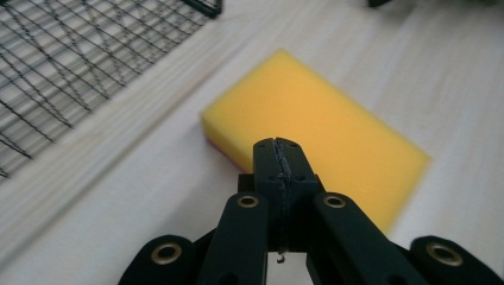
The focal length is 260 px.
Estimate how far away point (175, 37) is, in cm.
19.7
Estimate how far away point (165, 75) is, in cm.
18.0
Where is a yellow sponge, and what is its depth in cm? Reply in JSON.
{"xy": [282, 103], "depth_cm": 14.4}
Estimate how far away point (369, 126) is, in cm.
14.4
